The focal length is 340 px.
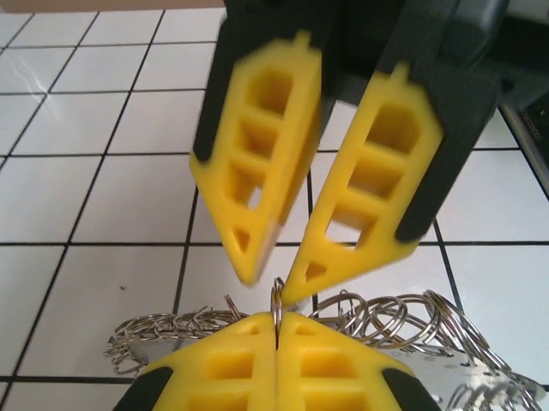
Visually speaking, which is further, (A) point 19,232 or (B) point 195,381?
(A) point 19,232

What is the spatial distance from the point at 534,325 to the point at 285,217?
0.734 ft

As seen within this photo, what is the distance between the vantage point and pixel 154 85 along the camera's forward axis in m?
0.396

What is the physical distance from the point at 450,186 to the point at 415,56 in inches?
1.15

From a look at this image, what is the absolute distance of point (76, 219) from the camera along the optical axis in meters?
0.292

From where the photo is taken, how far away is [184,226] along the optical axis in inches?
11.15

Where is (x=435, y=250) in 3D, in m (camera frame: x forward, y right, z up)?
(0.261, 0.126, -0.033)

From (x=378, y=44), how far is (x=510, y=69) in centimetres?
3.6

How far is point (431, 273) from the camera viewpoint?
0.823 feet

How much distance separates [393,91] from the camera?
7.5 centimetres

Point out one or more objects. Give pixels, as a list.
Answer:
- keyring (390,322)

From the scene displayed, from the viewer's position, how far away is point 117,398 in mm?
212

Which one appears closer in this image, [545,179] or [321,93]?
[321,93]

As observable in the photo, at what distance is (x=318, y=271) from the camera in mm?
89

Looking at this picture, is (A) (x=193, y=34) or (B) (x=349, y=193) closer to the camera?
(B) (x=349, y=193)

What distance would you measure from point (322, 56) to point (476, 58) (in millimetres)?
33

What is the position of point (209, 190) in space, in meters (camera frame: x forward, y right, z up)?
(0.090, -0.017, 0.004)

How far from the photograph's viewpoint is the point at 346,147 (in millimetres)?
79
